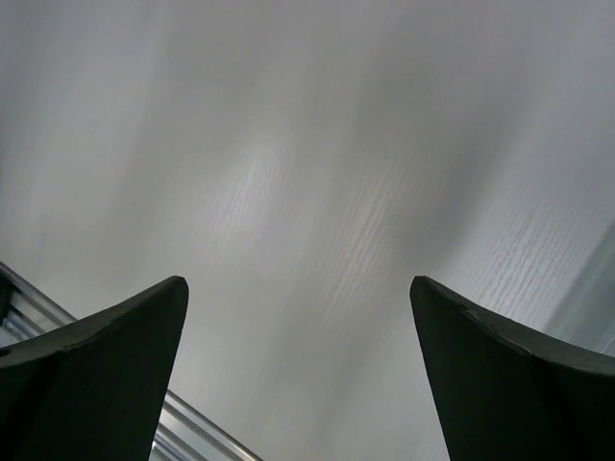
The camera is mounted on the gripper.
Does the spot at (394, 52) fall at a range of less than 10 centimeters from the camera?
Nope
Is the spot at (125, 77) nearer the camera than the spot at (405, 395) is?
Nope
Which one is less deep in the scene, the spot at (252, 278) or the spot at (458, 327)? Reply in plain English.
Of the spot at (252, 278) and the spot at (458, 327), the lower depth value goes to the spot at (458, 327).
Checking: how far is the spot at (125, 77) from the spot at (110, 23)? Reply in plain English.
Straight-line distance, the spot at (125, 77) to the spot at (110, 23): 5.8 centimeters.
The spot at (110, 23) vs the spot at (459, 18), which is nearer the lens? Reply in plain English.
In the depth comparison of the spot at (110, 23) and the spot at (459, 18), the closer one is the spot at (459, 18).
